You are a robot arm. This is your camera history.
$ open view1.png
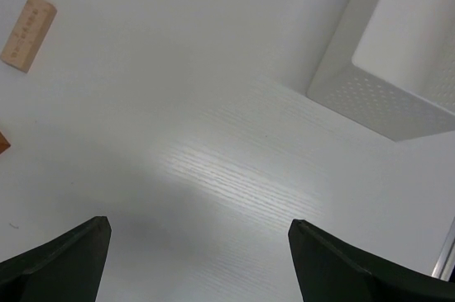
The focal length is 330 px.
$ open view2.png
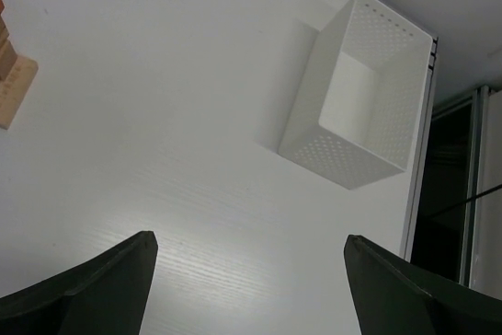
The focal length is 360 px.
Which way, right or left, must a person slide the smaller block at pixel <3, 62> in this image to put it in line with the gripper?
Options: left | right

right

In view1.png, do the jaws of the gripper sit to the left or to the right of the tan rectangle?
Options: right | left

right

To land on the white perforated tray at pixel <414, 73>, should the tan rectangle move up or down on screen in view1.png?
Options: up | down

down

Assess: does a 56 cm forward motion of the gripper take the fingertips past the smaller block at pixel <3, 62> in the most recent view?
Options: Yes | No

Yes

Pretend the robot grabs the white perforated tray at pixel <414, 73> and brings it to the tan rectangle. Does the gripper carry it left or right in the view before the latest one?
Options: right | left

left

